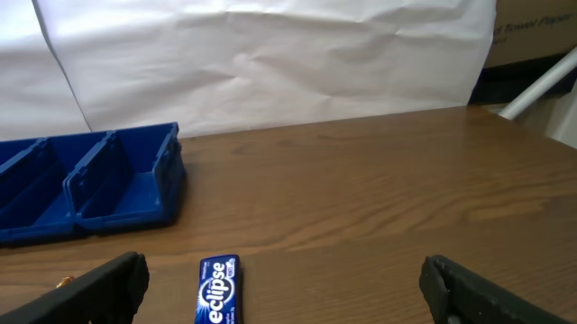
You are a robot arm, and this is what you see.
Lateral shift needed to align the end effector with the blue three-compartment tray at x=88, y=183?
24.6cm to the left or so.
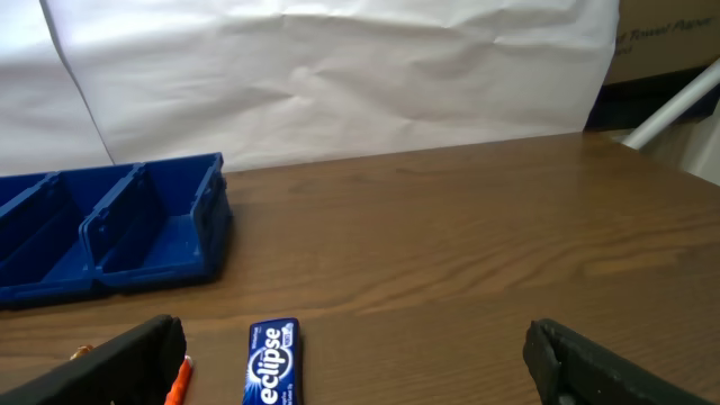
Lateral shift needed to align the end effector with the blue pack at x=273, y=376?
6.0cm to the left or so.
